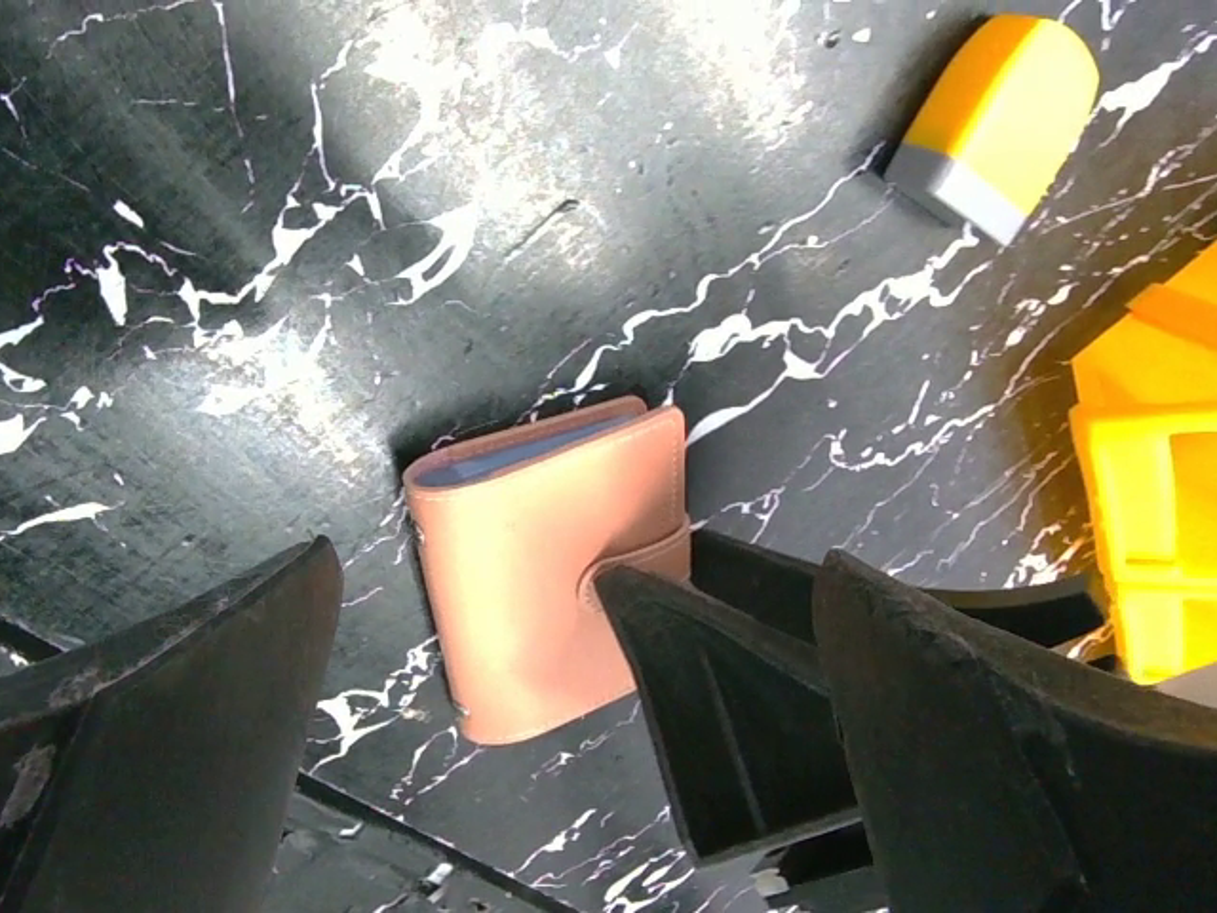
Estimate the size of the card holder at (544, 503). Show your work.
Physical size ≈ 8.0 cm
Edges: (429, 602), (689, 542)
Apparent size = √((689 - 429)² + (602 - 542)²) = 267 px
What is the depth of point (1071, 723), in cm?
7.2
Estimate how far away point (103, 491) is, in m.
0.188
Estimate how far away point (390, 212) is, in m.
0.183
